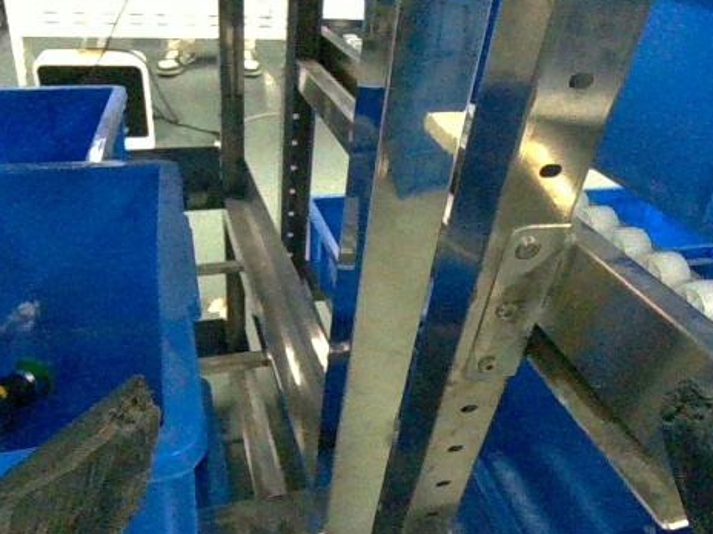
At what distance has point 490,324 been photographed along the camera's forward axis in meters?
0.391

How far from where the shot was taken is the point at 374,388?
1.136 ft

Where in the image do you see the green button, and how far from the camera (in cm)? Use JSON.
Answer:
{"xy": [39, 372], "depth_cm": 51.5}

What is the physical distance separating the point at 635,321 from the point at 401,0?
208 mm

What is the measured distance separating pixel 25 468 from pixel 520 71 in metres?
0.279

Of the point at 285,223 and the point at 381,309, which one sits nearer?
the point at 381,309

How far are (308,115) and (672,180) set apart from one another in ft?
2.213

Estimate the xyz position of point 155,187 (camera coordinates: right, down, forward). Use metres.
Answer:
(-0.186, -0.073, 0.564)

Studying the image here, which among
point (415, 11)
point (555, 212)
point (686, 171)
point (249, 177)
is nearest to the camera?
point (415, 11)

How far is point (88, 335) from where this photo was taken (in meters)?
0.602

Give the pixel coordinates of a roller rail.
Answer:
[683, 293]

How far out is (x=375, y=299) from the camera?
302 millimetres

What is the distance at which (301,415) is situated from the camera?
580mm

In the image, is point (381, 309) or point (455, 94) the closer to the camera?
point (455, 94)

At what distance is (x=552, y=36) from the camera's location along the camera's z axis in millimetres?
277

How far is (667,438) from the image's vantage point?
99 mm

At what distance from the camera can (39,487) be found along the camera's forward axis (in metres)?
0.072

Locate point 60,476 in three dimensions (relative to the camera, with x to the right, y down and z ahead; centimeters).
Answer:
(-3.6, 2.5, 7.4)

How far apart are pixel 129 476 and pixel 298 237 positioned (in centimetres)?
105.4
